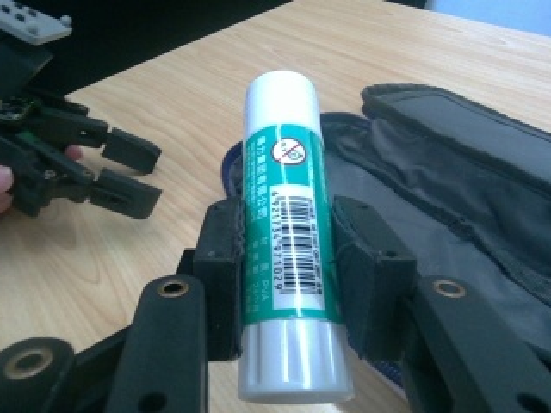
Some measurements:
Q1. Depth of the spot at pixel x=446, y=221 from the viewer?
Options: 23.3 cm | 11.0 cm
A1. 23.3 cm

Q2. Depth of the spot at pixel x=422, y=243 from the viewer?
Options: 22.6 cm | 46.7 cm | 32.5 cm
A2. 22.6 cm

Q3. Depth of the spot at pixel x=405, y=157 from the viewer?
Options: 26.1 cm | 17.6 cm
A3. 26.1 cm

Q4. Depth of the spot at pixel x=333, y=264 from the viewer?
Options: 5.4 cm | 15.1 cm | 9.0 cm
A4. 9.0 cm

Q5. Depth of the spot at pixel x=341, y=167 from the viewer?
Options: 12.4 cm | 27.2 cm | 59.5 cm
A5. 27.2 cm

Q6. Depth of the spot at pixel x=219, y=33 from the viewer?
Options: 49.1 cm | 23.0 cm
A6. 49.1 cm

